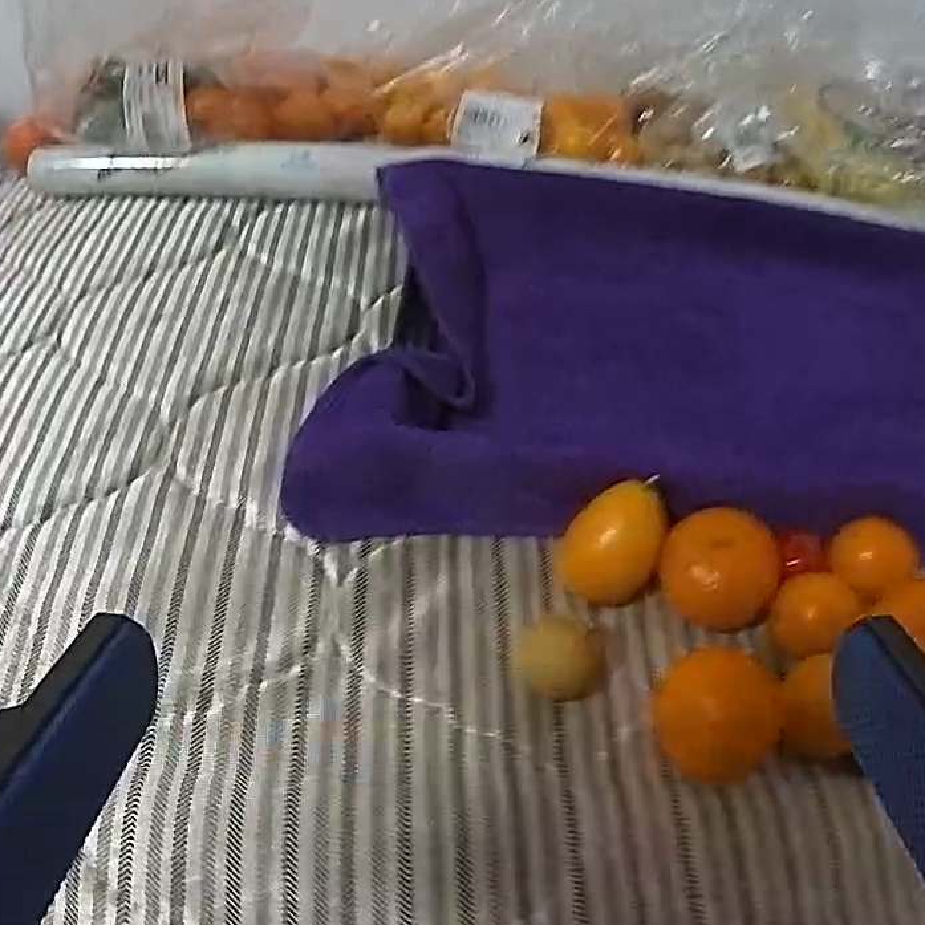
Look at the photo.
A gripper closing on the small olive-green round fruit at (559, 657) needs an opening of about 3 centimeters.
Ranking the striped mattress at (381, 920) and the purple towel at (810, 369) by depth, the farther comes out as the purple towel.
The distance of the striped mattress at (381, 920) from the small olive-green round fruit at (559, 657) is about 9 centimeters.
